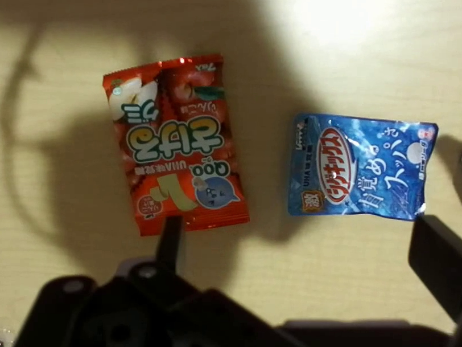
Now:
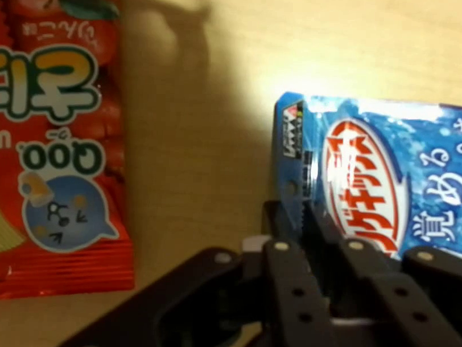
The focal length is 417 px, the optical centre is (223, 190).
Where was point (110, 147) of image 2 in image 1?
[231, 161]
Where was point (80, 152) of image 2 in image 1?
[218, 166]
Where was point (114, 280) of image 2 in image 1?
[239, 218]
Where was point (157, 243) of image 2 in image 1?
[255, 198]
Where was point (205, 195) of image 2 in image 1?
[276, 174]
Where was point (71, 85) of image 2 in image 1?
[209, 135]
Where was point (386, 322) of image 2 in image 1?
on the gripper
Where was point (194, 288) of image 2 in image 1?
on the gripper
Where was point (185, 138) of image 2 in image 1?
[264, 147]
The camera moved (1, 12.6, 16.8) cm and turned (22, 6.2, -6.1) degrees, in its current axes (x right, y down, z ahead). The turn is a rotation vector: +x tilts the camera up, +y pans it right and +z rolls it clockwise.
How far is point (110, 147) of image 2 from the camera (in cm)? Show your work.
In image 1: (231, 161)
Lens distortion: small
Corrected for the turn = (231, 161) rotated by (-22, -6.2, 6.1) degrees = (179, 324)
Parallax in y = 324 - 147 = 177 px
Pixels from centre = 324 - 190 = 134 px
Depth = (focal length · move down - pixels from centre · move ahead) / parallax = (417 · 12.6 - 134 · 16.8) / 177 = (5254.2 - 2251.2) / 177 = 3003 / 177 = 17.0 cm
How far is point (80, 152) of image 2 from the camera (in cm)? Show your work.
In image 1: (218, 166)
Lens distortion: small
Corrected for the turn = (218, 166) rotated by (-22, -6.2, 6.1) degrees = (164, 328)
Parallax in y = 328 - 152 = 176 px
Pixels from centre = 328 - 190 = 138 px
Depth = (focal length · move down - pixels from centre · move ahead) / parallax = (417 · 12.6 - 138 · 16.8) / 176 = (5254.2 - 2318.4) / 176 = 2935.8 / 176 = 16.7 cm
